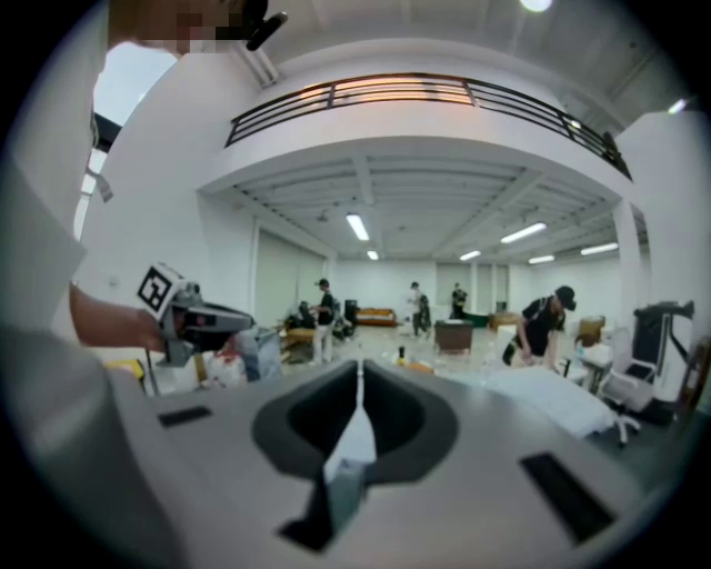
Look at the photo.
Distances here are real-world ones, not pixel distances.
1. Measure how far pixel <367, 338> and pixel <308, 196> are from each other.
4.10 metres
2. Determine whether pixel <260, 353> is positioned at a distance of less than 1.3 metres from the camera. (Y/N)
N
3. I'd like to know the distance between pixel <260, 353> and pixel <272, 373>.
0.51 metres
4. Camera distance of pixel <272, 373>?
2.40 metres
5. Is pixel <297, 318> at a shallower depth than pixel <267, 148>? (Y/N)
N
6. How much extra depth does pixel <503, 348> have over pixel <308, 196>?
0.61 metres
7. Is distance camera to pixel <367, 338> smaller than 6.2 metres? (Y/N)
Y
